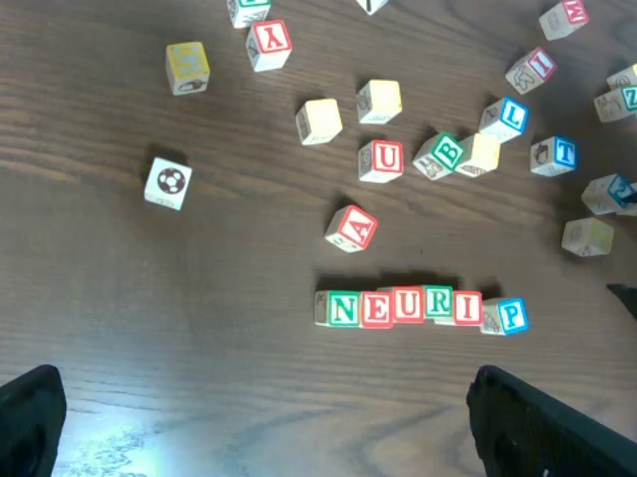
Prompt: Straight-line distance, gripper fingertips to the red-faced cube at pixel (382,153)? Answer in a sentence.
Response: The distance from the fingertips to the red-faced cube at pixel (382,153) is 33.1 cm.

Prompt: How far is the yellow-faced cube at pixel (317,118) from me, looking through this camera? Answer in a sentence.
Response: The yellow-faced cube at pixel (317,118) has a depth from the camera of 37.5 cm.

Prompt: For this frame, decide whether the end effector is aligned with the yellow-faced cube at pixel (317,118) to within 3 cm. Reply YES or NO.
Response: NO

